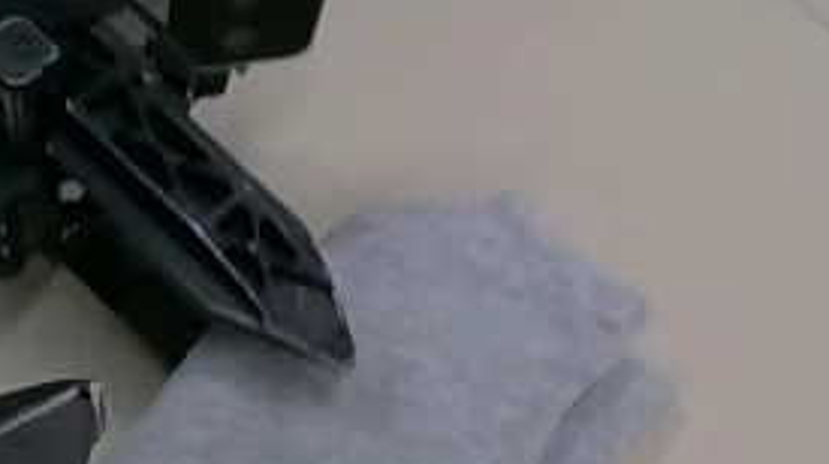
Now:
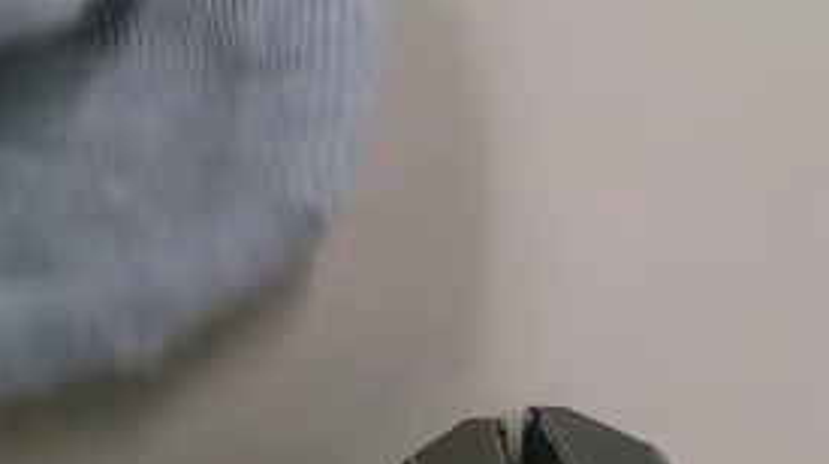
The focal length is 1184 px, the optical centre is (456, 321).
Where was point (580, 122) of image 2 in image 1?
out of view
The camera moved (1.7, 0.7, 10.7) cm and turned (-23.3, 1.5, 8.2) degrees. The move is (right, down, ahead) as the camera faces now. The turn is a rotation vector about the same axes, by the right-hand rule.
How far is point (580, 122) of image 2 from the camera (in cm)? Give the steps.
Match in image 1: out of view, so can't triangulate
Depth ≈ 11.1 cm
